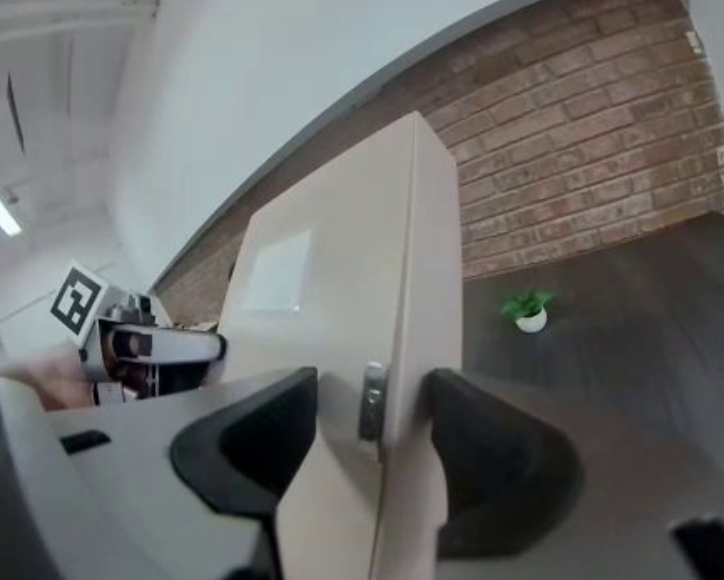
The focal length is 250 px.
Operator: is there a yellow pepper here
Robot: no
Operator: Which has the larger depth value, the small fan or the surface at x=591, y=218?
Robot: small fan not visible
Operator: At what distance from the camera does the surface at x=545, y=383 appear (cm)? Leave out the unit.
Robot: 34.9
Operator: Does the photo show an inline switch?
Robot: no
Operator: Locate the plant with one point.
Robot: x=527, y=310
